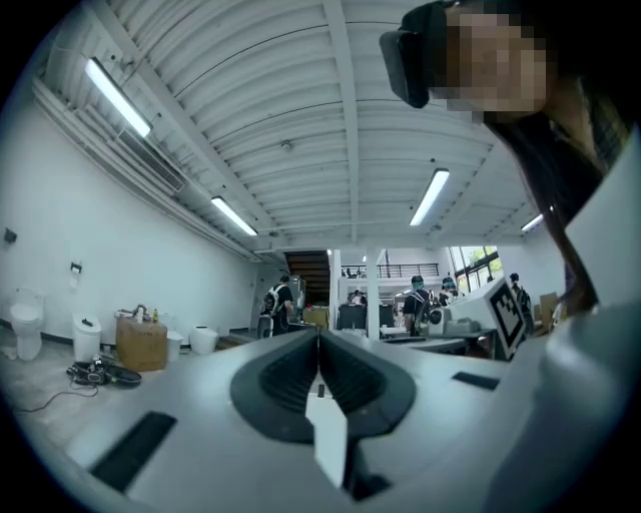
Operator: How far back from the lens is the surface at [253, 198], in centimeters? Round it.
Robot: 239 centimeters from the camera.
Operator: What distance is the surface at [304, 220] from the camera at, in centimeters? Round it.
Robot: 304 centimeters, roughly.
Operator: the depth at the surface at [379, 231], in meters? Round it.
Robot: Depth: 3.27 meters.
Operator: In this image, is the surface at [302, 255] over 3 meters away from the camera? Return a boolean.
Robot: True
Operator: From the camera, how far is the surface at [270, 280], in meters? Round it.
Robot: 5.11 meters or so.
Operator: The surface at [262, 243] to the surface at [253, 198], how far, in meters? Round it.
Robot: 1.78 meters
